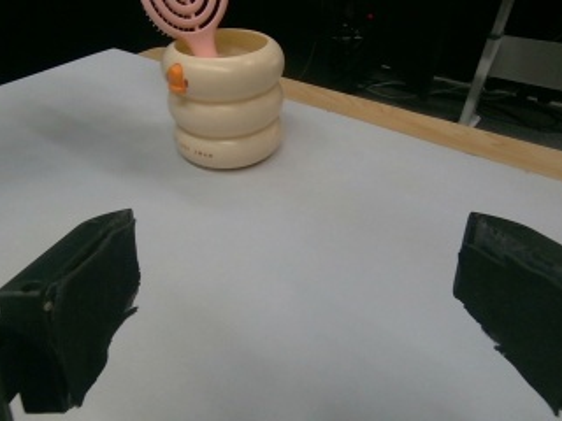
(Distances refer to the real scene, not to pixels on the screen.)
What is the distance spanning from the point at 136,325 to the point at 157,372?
1.35 inches

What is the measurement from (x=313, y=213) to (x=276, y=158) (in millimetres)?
83

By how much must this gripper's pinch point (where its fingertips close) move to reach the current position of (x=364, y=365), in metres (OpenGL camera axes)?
(0.042, -0.076, -0.093)

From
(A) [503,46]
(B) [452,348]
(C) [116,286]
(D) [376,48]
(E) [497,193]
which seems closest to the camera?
(C) [116,286]

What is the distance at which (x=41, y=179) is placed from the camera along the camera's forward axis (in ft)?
1.074

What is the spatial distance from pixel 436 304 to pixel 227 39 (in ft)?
0.895

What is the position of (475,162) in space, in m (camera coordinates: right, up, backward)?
(0.176, 0.044, -0.358)

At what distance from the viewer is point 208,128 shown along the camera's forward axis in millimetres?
309

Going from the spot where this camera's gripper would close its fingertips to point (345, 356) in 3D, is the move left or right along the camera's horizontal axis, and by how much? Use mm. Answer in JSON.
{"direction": "right", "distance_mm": 33}

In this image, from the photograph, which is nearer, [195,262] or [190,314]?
[190,314]

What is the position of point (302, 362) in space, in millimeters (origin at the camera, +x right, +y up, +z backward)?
(12, -82, -206)

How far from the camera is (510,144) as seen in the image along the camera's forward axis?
1.379ft

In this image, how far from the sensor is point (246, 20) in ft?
4.872

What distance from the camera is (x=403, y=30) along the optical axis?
5.677ft

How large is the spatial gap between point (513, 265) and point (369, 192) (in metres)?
0.248

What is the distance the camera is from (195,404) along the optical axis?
187 mm

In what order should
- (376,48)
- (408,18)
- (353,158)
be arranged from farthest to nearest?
(376,48)
(408,18)
(353,158)

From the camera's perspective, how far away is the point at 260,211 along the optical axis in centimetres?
30.0

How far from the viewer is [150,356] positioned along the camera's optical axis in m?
0.205

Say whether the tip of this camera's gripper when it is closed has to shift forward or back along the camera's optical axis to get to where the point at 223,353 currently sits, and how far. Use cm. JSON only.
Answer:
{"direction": "forward", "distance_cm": 9.6}

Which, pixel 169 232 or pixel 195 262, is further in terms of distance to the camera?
pixel 169 232

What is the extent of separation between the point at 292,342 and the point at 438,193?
185 millimetres

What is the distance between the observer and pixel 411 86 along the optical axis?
1.777 meters

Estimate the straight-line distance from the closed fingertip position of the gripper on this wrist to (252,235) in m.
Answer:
0.168

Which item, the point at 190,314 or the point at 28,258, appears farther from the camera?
the point at 28,258

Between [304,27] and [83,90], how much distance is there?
131.8 cm

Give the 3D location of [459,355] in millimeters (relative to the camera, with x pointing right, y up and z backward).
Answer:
(96, -78, -212)
